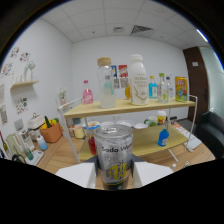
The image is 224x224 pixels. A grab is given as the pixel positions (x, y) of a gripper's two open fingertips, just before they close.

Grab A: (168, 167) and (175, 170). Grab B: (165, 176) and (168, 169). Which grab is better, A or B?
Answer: A

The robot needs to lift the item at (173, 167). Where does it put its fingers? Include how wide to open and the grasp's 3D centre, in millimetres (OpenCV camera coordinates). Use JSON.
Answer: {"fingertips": [[168, 167], [175, 171]], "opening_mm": 41, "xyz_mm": [247, 236, 233]}

